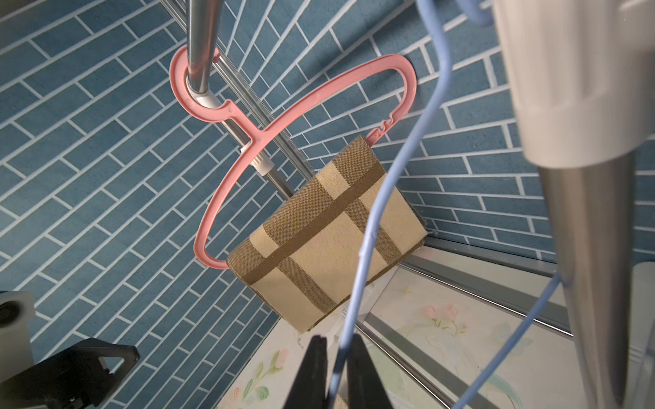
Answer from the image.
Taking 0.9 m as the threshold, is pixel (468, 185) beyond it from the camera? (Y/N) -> N.
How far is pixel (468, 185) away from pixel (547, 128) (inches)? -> About 15.0 in, straight-line.
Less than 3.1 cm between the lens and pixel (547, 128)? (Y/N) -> N.
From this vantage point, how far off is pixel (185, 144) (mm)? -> Somewhere near 580 mm.
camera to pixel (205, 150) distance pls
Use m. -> That's 0.606 m.
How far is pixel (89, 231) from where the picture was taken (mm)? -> Roughly 504 mm.
